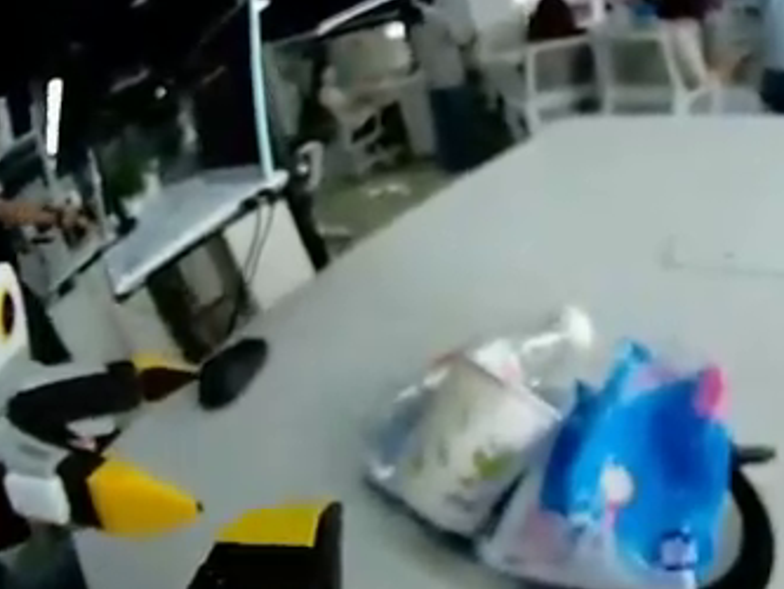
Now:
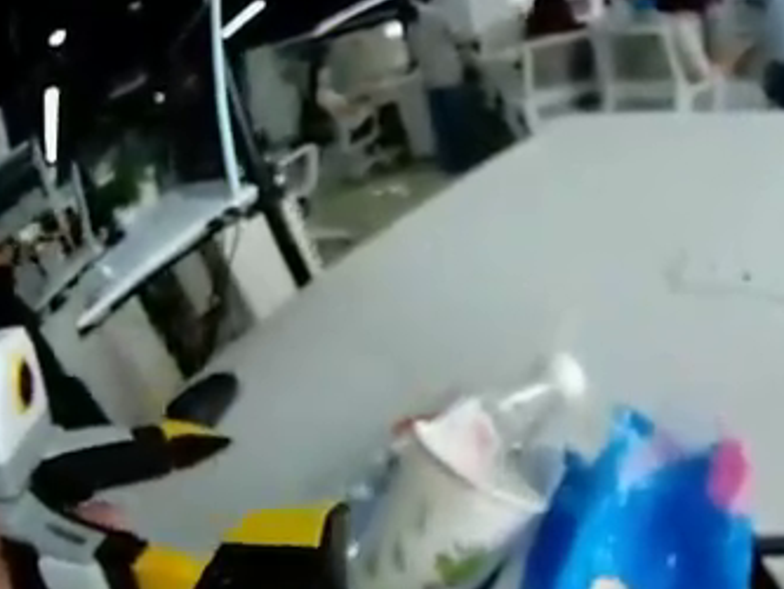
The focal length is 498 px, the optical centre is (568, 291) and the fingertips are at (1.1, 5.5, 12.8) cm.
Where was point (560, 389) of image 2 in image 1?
[571, 339]
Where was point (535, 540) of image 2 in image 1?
[554, 444]
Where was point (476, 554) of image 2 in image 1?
[507, 454]
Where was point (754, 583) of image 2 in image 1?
[734, 485]
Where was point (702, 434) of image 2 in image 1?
[690, 362]
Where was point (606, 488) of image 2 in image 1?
[611, 404]
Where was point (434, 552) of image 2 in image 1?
[473, 448]
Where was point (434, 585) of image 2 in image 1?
[471, 479]
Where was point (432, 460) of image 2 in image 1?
[475, 369]
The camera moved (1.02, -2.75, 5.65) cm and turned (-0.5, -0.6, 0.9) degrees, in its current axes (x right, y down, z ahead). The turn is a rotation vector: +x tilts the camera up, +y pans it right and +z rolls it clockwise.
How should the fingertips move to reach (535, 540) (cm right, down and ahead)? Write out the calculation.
In image 1: (554, 444)
Lens distortion: too large to triangulate
Depth ≈ 18.2 cm
Right of the camera ≈ -1.3 cm
Down from the camera ≈ 10.0 cm
Offset = (right, down, depth) − fingertips = (-1.3, 10.0, 18.2) − (1.1, 5.5, 12.8) = (-2.4, 4.5, 5.4) cm
Between the fingers? no
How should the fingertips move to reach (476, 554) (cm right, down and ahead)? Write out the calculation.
In image 1: (507, 454)
Lens distortion: too large to triangulate
Depth ≈ 17.5 cm
Right of the camera ≈ -3.6 cm
Down from the camera ≈ 10.4 cm
Offset = (right, down, depth) − fingertips = (-3.6, 10.4, 17.5) − (1.1, 5.5, 12.8) = (-4.7, 4.9, 4.7) cm
Between the fingers? no
